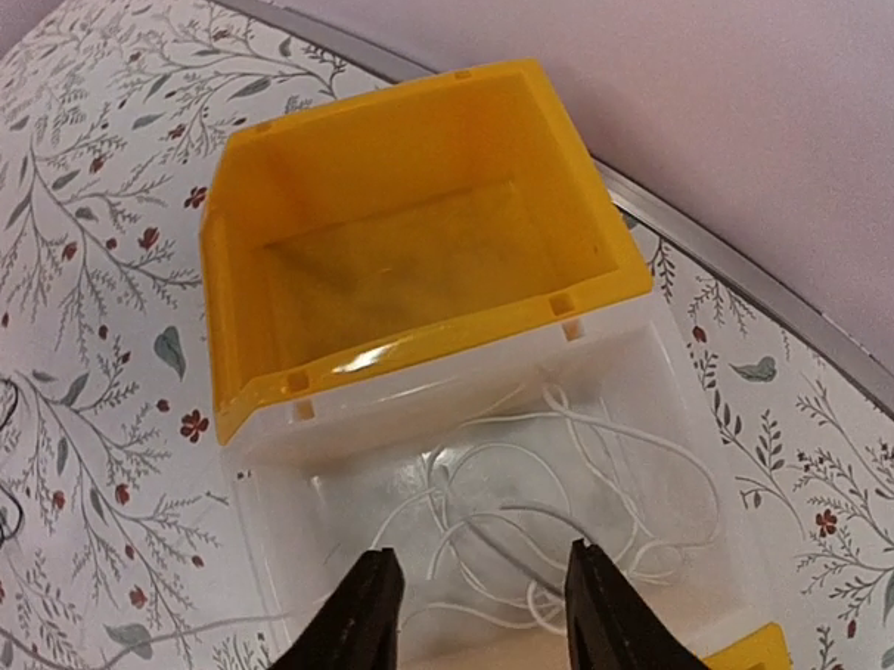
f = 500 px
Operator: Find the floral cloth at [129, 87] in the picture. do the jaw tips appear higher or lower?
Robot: lower
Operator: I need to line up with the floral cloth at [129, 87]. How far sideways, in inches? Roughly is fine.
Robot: 11 in left
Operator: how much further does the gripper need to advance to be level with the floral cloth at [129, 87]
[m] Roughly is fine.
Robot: 0.31 m
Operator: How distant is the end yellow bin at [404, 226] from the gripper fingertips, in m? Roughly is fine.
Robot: 0.20 m
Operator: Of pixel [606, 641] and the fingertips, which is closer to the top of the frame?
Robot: the fingertips
